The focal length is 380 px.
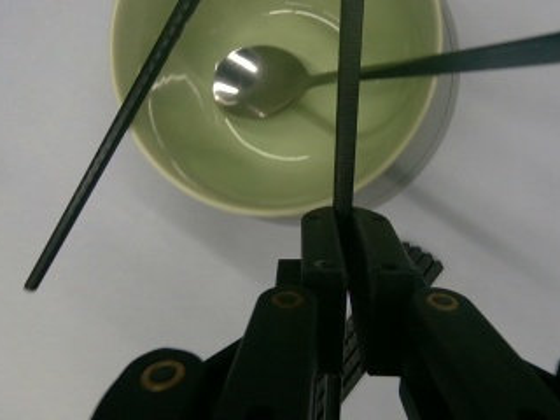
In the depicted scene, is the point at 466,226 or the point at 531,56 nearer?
the point at 531,56

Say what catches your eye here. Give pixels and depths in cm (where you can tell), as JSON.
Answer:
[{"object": "held rod", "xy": [349, 105]}, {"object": "bowl", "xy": [196, 158], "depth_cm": 16.7}, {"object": "spoon", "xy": [251, 81], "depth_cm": 17.9}]

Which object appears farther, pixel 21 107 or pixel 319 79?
pixel 21 107

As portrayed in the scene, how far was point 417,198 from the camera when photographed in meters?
0.197

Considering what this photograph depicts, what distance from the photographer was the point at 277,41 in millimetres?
188

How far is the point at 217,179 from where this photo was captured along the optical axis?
16.3 cm

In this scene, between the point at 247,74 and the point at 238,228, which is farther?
the point at 238,228

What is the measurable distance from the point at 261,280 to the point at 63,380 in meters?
0.137

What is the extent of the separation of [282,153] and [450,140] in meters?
0.088

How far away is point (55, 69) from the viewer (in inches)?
8.78

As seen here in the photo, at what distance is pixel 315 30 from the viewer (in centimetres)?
18.5

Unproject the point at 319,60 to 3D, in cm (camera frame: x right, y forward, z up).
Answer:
(2.0, 18.6, 7.4)

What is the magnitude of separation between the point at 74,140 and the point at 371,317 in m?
0.213

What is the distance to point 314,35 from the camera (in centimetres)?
18.5

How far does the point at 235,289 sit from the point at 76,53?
16.1 centimetres

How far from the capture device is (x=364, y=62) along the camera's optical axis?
0.580ft

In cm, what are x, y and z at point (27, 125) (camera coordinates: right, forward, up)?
(-14.6, 22.8, 4.9)

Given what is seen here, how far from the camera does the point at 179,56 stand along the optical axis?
0.584 ft
